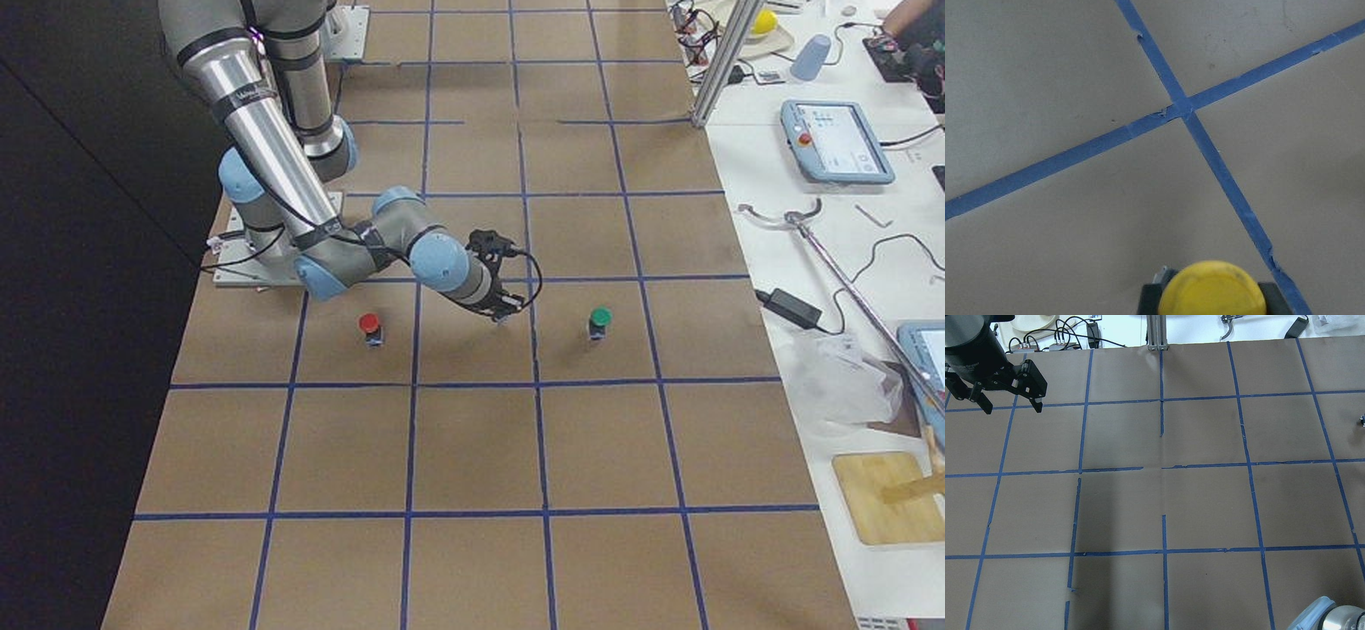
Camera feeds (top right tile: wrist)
From this vantage point, how far off is the surface at column 1201, row 71? (in m)
0.268
which of the surface at column 964, row 235 and the cap at column 1211, row 313 does the camera see from farther away
surface at column 964, row 235
What is the depth value of the surface at column 1294, row 156? (in m)
0.256
What's the depth of the surface at column 986, row 75 in this frame? (in m)
0.249
How far off is the surface at column 1186, row 178 from whoever took this picture? (in m)
0.243
does the surface at column 1202, row 292 sit closer to the lens than the surface at column 1124, row 209 does
(Y/N)
Y
